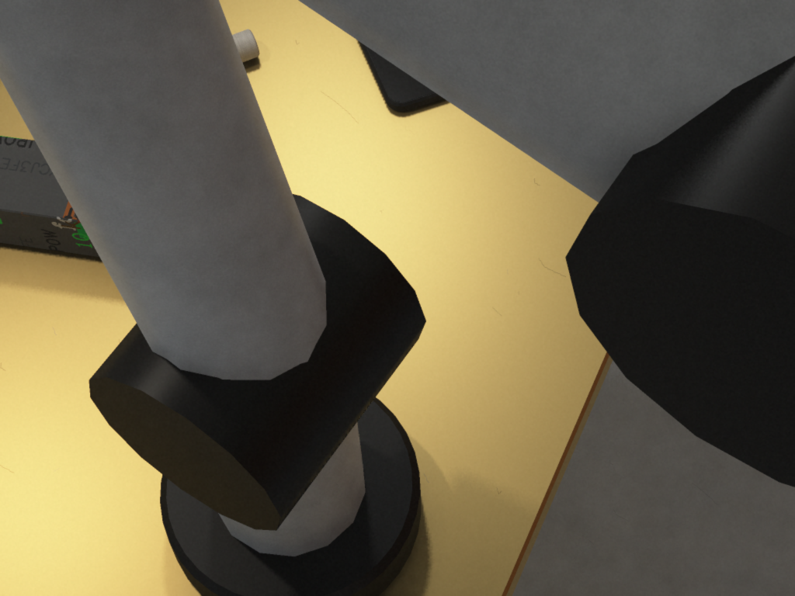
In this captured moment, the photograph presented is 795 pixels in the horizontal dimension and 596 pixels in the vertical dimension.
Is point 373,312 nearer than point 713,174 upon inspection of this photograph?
No

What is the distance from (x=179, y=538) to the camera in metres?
0.863

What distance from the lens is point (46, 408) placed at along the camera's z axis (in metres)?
0.942

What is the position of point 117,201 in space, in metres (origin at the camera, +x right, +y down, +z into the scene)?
(-0.100, -0.035, 0.595)

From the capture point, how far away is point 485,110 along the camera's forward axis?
1.299ft

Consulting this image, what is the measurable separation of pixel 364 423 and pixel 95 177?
33.7 cm

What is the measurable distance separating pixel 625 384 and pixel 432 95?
82.2 cm

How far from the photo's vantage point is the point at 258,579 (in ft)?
2.789

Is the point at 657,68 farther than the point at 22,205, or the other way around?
the point at 22,205

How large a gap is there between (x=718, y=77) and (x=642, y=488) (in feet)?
4.606

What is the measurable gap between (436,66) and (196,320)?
0.285 meters

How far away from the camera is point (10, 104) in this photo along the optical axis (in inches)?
41.26

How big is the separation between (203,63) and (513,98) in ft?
0.682

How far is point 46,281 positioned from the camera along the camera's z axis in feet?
3.225

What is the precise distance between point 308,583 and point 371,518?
47 mm

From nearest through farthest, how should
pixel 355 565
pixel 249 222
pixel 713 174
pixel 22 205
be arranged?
1. pixel 713 174
2. pixel 249 222
3. pixel 355 565
4. pixel 22 205

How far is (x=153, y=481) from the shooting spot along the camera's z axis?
36.11 inches

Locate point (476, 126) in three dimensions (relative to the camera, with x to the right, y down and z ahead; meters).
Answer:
(0.049, -0.106, 1.027)

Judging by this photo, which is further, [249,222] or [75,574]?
[75,574]

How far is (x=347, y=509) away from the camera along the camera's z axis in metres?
0.844

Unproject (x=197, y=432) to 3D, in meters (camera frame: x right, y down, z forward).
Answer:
(-0.083, 0.056, 0.687)

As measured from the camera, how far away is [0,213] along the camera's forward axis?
965mm

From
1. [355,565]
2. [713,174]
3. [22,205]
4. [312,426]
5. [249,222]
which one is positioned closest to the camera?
[713,174]
